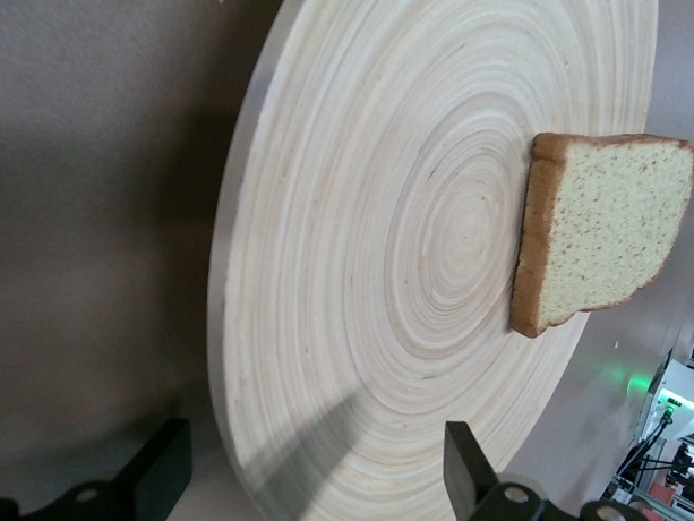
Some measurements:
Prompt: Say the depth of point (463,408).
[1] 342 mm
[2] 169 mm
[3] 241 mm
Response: [3]

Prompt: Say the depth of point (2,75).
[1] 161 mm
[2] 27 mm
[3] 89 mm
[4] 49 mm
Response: [3]

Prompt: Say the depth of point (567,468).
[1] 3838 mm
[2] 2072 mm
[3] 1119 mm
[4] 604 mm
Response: [4]

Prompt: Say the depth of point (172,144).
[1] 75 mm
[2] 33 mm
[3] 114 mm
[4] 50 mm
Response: [3]

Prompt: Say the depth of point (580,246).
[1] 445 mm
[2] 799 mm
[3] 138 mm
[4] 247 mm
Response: [4]

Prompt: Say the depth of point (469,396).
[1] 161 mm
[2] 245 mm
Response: [2]

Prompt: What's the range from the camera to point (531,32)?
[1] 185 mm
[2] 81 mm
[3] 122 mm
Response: [1]

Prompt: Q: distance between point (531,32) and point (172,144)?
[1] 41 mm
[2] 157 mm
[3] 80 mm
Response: [2]

